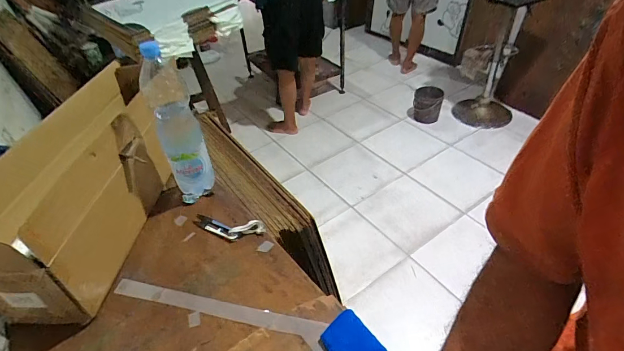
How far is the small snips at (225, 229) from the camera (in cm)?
72.2
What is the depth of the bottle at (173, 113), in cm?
73.9
